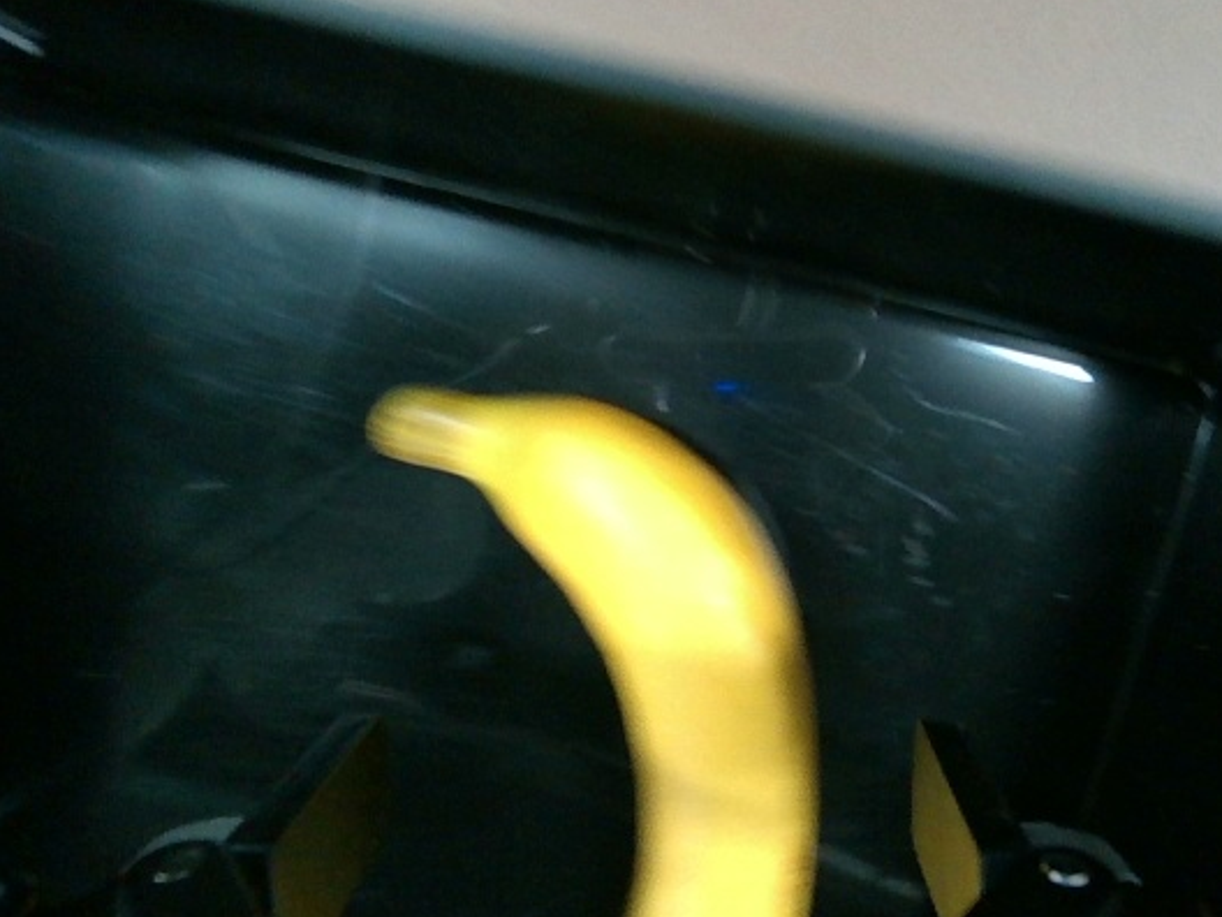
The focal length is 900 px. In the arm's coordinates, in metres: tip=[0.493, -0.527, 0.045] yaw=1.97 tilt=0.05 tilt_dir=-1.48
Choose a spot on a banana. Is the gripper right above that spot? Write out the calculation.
Banana: pixel (676, 651)
Spot straight below the gripper: (656, 744)
Offset right in the image ≈ 0.005 m
Offset up in the image ≈ 0.020 m
Image right, in the arm's axes = (cos(yaw), sin(yaw)) = (cos(1.97), sin(1.97)) = (-0.389, 0.921)
Image up, in the arm's axes = (-sin(yaw), cos(yaw)) = (-0.921, -0.389)
Move = offset right × image right + offset up × image up = 0.005 × (-0.389, 0.921) + 0.020 × (-0.921, -0.389) = (-0.020, -0.003) m
Goal = tip + move = (0.493, -0.527) + (-0.020, -0.003) = (0.473, -0.530) m
Length of the move = √((-0.020)² + (-0.003)²) = 0.02022 m
Lined up (within 0.02 m)? 0.02022 ≥ 0.02, so no
